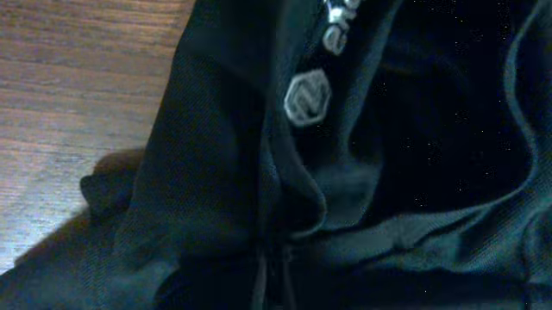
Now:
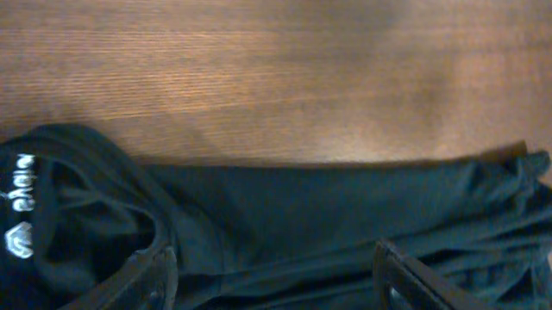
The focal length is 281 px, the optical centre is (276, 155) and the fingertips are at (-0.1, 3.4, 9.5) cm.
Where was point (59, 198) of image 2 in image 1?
[386, 48]
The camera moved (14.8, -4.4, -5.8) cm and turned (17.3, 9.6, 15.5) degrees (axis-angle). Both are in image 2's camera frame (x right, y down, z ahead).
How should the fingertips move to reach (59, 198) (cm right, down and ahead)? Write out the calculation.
Same point in image 1: (386, 48)
Lens distortion: small
Without the rotation = (386, 48) rotated by (-17.3, -9.6, -15.5) degrees = (311, 123)
Shift in x = 311 − 59 = 252 px
Pixels from centre = 311 − 276 = 35 px
Depth = (focal length × move right − pixels from centre × move ahead) / shift = (281 × 14.8 − 35 × (-5.8)) / 252 = (4158.8 − (-203)) / 252 = 4361.8 / 252 = 17.3 cm
Right of the camera = (x − centre x) × depth / focal length = (59 − 276) × 17.3 / 281 = -13.4 cm
Down from the camera = (y − centre y) × depth / focal length = (198 − 155) × 17.3 / 281 = 2.6 cm
From the fingertips = (right, down, depth) − fingertips = (-13.4, 2.6, 17.3) − (-0.1, 3.4, 9.5) = (-13.3, -0.8, 7.8) cm
Is that point where the fingertips would close? no
